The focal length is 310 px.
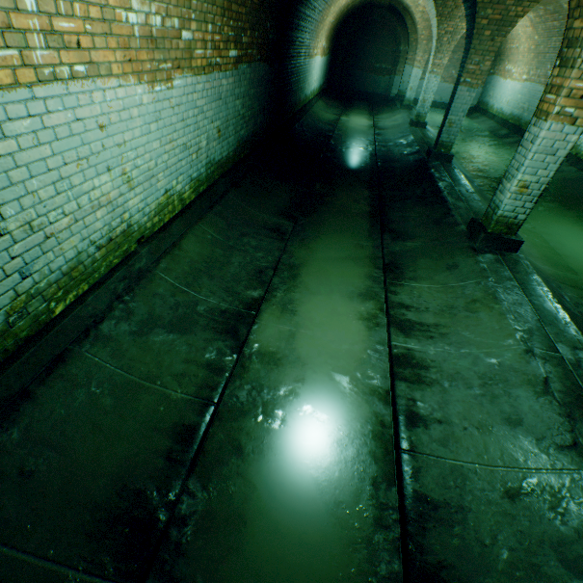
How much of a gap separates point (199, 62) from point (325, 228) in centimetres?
324

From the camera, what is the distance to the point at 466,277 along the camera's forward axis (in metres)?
4.45

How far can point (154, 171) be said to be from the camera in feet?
11.8

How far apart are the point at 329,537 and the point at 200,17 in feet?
18.2

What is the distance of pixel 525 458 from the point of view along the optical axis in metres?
2.55

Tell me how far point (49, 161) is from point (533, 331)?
4916 mm

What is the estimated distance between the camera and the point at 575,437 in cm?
255

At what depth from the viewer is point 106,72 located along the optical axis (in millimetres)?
2593

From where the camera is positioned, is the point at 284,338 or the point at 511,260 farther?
the point at 511,260

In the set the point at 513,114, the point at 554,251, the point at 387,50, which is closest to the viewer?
the point at 554,251

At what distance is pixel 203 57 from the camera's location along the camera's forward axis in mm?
4086

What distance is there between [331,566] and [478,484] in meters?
1.30

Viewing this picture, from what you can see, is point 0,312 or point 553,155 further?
point 553,155

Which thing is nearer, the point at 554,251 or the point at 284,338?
the point at 284,338

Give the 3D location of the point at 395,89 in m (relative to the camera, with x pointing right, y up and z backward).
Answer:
(6.77, 13.18, -19.95)

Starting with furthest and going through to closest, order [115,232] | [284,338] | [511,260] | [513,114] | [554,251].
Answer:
1. [513,114]
2. [554,251]
3. [511,260]
4. [284,338]
5. [115,232]

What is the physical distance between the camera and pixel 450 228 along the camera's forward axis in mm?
5583

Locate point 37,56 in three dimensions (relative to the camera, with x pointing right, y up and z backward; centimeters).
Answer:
(-169, 156, -201)

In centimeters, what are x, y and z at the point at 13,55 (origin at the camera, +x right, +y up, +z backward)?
(-172, 146, -188)

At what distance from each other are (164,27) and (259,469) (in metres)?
4.39

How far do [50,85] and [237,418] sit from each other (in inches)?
118

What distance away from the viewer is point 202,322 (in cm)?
352

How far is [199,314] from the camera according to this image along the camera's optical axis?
141 inches
